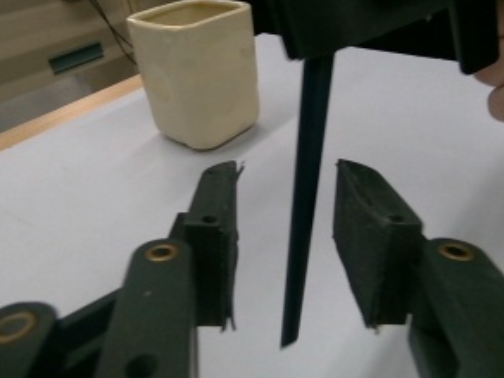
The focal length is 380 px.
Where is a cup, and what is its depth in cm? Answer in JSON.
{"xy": [190, 33], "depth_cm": 26.3}
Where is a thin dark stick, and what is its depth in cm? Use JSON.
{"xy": [318, 66], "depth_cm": 8.9}
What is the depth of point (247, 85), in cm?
31.7
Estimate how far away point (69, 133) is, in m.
0.383
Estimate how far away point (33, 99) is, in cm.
189.7
